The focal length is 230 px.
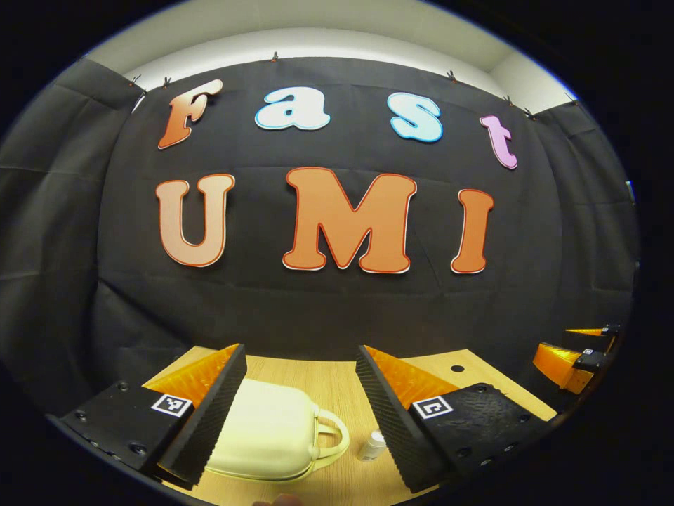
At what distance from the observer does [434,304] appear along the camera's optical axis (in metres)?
0.708

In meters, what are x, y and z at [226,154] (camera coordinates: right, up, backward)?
(-0.329, 0.353, -0.572)

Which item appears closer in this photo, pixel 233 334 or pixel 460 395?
pixel 460 395

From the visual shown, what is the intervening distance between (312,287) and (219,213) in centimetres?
38.5

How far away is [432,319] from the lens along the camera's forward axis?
0.721 metres

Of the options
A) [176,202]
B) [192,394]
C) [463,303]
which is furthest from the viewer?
[463,303]

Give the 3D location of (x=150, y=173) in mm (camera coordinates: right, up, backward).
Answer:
(-637, 331, -538)

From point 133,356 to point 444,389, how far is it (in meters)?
1.079

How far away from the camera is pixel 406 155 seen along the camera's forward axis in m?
0.596

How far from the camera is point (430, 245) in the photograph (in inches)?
26.13

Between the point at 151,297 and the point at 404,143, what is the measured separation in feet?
3.504

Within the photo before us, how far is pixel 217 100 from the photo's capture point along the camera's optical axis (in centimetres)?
53.1

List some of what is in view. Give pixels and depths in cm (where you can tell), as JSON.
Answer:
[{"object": "tabletop", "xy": [340, 386], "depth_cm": 62.1}, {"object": "closed suitcase", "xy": [269, 436]}, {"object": "small bottle", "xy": [372, 445]}]

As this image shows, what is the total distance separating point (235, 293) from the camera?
2.163 ft

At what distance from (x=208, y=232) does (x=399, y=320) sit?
0.705 meters

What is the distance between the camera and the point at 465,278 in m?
0.692

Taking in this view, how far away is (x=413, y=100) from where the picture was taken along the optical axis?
0.523 meters

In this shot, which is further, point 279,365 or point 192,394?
point 279,365
